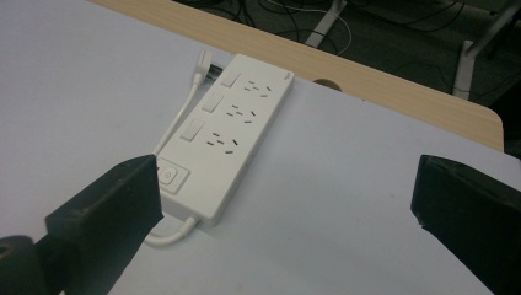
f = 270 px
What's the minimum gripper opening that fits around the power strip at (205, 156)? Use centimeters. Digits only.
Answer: 8.7
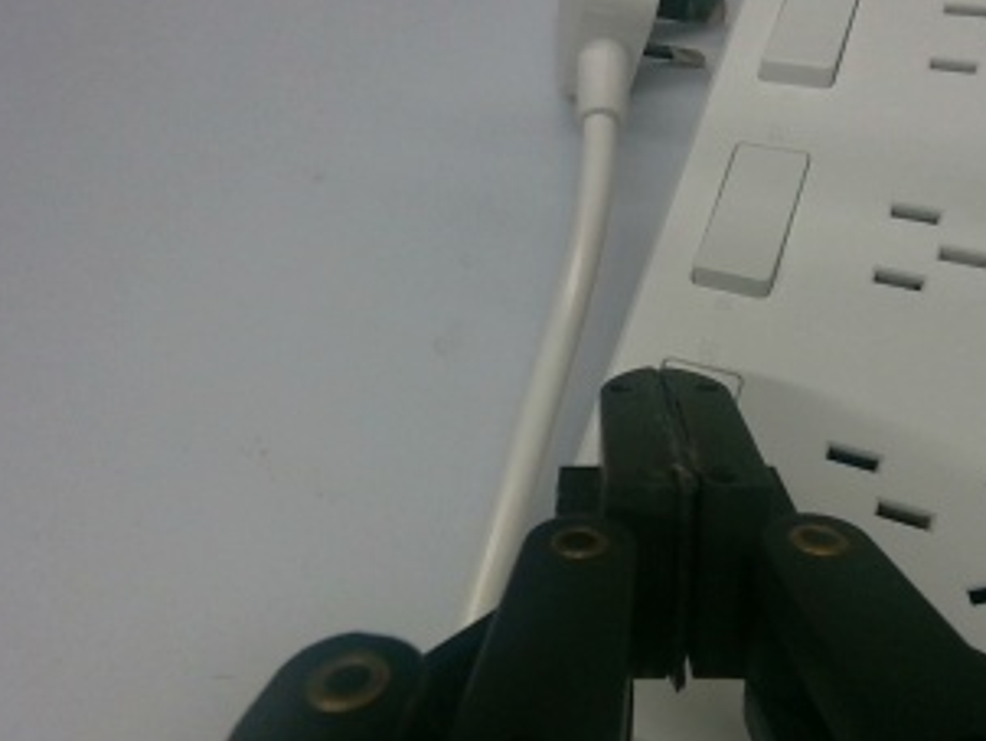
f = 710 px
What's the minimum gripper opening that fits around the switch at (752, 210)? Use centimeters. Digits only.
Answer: 1.3
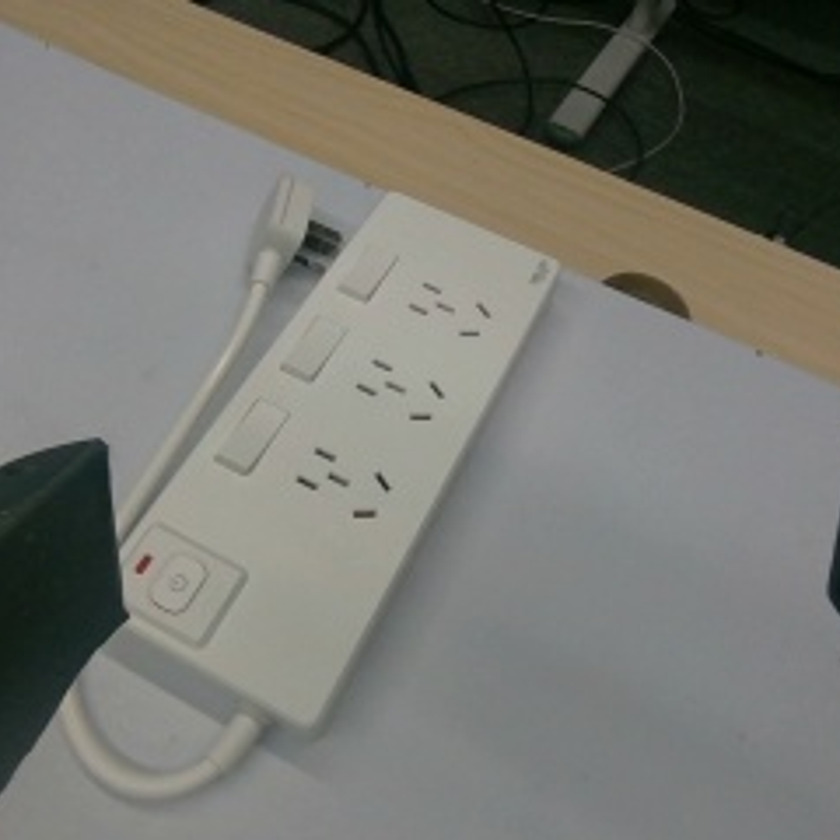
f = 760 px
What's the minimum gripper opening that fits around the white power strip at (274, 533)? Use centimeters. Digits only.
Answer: 8.5
